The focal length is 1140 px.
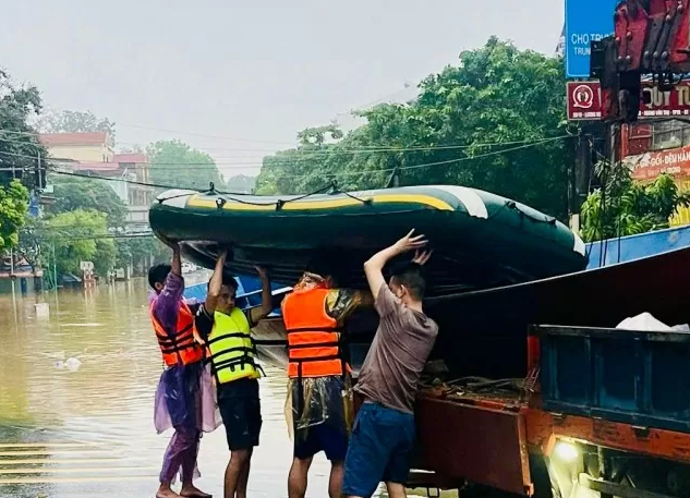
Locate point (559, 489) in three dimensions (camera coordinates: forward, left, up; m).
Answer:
(4.97, -0.93, -1.05)

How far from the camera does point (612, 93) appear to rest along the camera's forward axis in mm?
11007

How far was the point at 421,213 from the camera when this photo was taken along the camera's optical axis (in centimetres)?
601

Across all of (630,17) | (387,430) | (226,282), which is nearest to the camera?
(387,430)

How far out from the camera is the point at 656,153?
25913 millimetres

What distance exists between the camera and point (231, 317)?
7.20 metres

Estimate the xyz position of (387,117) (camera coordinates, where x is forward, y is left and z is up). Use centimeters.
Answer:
(3512, -130, 405)

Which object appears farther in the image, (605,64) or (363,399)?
(605,64)

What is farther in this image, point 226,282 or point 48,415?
point 48,415

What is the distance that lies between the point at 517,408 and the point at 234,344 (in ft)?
7.78

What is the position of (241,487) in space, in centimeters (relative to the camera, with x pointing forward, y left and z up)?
(720, 65, -150)

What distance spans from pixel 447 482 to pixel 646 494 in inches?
62.7

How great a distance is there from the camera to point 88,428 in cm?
1220

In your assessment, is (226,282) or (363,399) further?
(226,282)

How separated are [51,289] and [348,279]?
2730 inches

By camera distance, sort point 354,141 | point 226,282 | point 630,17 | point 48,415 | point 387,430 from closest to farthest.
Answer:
point 387,430 → point 226,282 → point 630,17 → point 48,415 → point 354,141

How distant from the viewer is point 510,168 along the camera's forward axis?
3091 cm

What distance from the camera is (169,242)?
773 centimetres

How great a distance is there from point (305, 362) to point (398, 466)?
923 mm

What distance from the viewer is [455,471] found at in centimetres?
574

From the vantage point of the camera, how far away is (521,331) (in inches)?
257

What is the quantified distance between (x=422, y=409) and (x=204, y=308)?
1.85 meters

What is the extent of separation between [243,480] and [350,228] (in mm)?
1952
